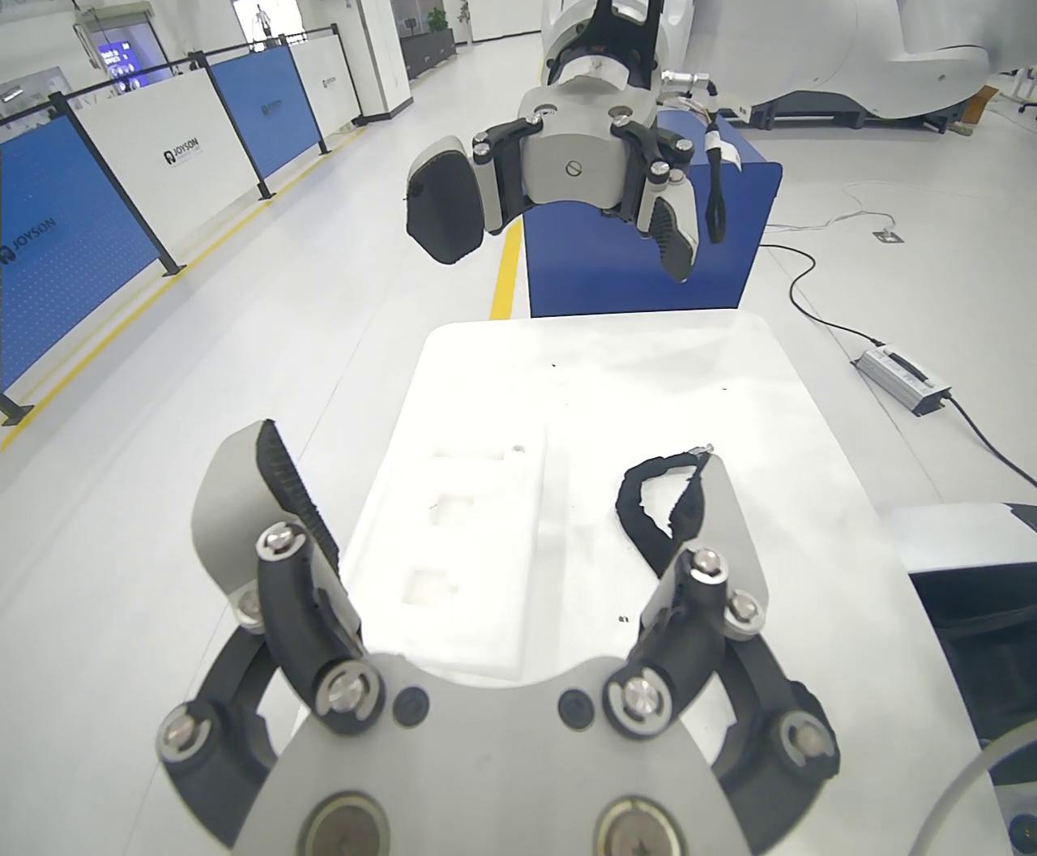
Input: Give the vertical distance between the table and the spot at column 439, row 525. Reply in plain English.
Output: It's 25 mm up.
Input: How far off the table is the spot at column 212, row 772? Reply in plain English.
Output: Its height is 338 mm.
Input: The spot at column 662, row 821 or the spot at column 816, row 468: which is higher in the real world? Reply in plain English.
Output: It's the spot at column 662, row 821.
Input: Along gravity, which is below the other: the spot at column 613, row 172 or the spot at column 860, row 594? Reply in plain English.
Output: It's the spot at column 860, row 594.
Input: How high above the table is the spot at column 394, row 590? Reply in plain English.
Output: Its height is 29 mm.
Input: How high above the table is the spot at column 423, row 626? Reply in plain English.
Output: It's 33 mm up.
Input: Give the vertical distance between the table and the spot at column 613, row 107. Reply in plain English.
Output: Its height is 373 mm.
